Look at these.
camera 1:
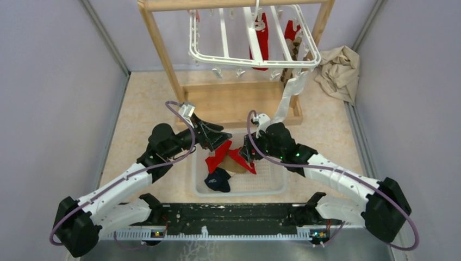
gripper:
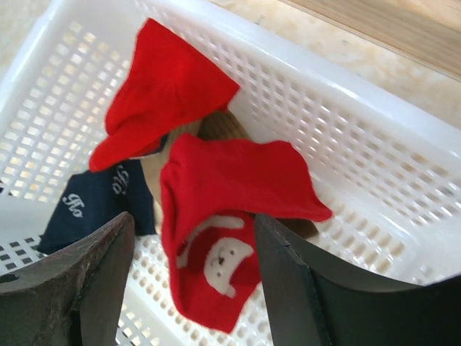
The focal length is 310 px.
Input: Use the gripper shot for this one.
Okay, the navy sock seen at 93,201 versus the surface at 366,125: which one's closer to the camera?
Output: the surface at 366,125
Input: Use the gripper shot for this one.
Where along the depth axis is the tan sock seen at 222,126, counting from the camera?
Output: 27.2 cm
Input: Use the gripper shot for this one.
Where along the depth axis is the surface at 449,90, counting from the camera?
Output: 24.1 cm
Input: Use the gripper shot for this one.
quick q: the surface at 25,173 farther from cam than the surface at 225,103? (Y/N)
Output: Y
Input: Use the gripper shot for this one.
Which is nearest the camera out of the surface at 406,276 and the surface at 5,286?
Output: the surface at 5,286
